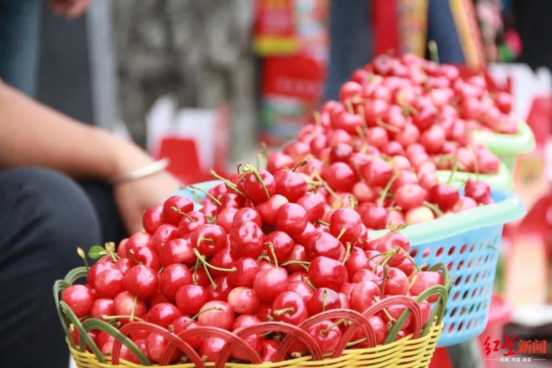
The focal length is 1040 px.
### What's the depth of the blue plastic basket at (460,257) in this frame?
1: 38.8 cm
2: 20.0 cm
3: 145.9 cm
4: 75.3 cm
4

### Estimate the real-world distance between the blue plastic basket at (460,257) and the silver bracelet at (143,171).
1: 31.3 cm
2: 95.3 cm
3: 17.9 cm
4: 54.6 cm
1

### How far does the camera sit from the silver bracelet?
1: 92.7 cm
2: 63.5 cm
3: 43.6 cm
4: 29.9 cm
1

